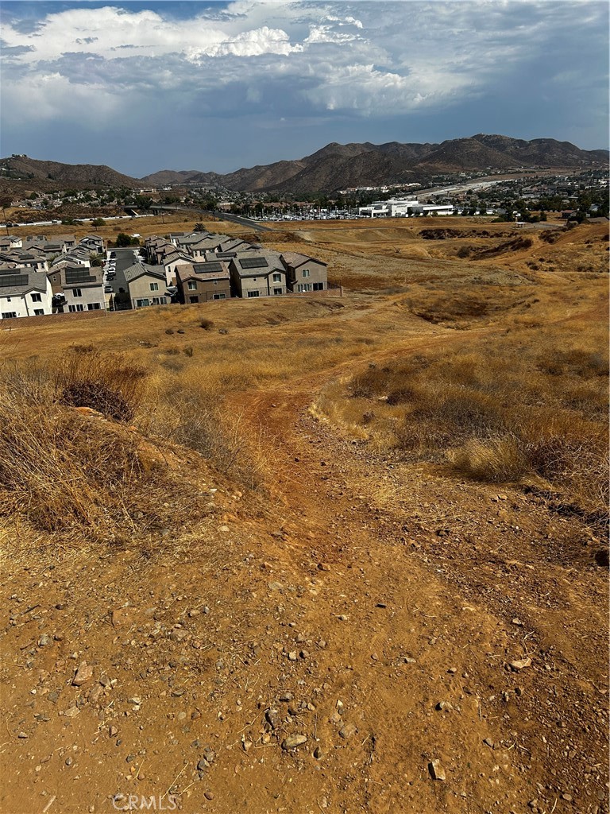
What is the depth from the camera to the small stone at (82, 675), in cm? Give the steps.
Edges: (85, 662), (72, 685)
Actual size parallel to the image plane ≈ 28.3 cm
Size in pixels = √((85 - 72)² + (685 - 662)²) = 26 px
Focal length ≈ 470 px
Depth = focal length · actual size / size in pixels = 470 · 28.3 / 26 = 511.6 cm
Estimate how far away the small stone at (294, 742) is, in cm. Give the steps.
Edges: (281, 747), (306, 737)
Actual size parallel to the image plane ≈ 26.0 cm
Size in pixels = √((306 - 281)² + (747 - 737)²) = 27 px
Depth = focal length · actual size / size in pixels = 470 · 26.0 / 27 = 452.6 cm
